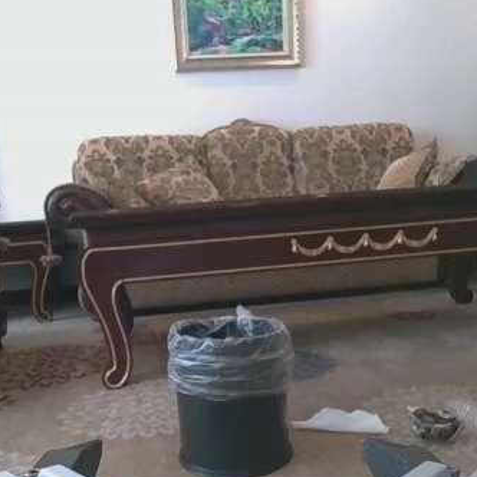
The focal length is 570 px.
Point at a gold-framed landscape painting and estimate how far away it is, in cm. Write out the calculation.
Position in the image: (236, 16)
Edge pixels: (174, 20), (299, 15)
Size in pixels = √((299 - 174)² + (20 - 15)²) = 125 px
True size ≈ 77.7 cm
Distance from the camera = focal length · true size / size in pixels = 570 · 77.7 / 125 = 354.3 cm
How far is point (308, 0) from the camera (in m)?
3.505
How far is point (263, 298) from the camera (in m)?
2.848
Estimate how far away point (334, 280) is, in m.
2.863
